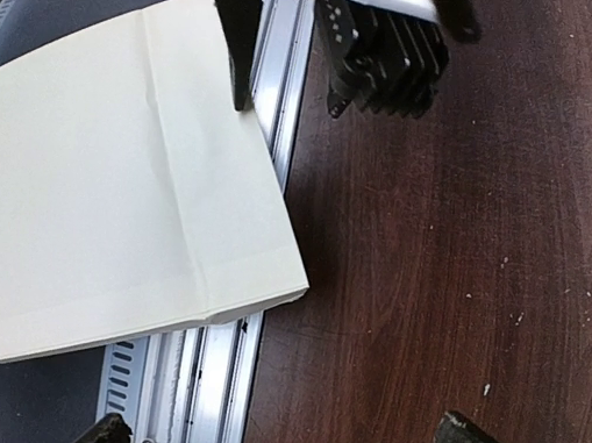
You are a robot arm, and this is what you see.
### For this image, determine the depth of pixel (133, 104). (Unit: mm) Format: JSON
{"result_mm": 210}

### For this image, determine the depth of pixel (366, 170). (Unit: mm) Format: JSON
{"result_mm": 315}

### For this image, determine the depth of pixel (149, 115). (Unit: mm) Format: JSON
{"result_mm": 208}

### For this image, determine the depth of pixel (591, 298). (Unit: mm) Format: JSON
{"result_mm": 272}

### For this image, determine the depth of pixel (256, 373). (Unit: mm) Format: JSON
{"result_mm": 283}

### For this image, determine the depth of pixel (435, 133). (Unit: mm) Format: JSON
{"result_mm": 319}

